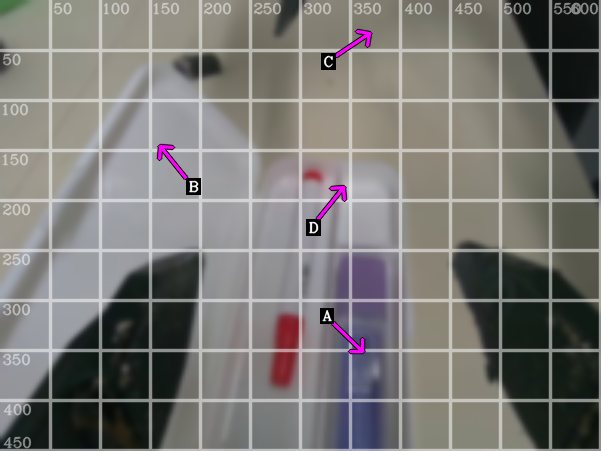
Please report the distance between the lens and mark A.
Maybe 17.0 cm.
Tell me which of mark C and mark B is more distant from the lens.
Mark C is deeper.
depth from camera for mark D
Its depth is about 23.5 cm.
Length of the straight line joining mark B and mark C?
Somewhere around 25.1 cm.
